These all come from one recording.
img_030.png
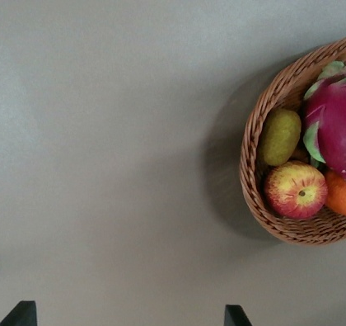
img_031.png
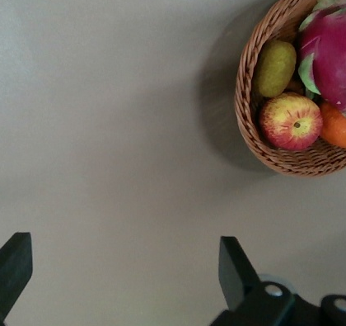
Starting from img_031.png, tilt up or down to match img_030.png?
up

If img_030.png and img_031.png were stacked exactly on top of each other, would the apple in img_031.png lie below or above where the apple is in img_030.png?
above

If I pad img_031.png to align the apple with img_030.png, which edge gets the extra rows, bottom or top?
top

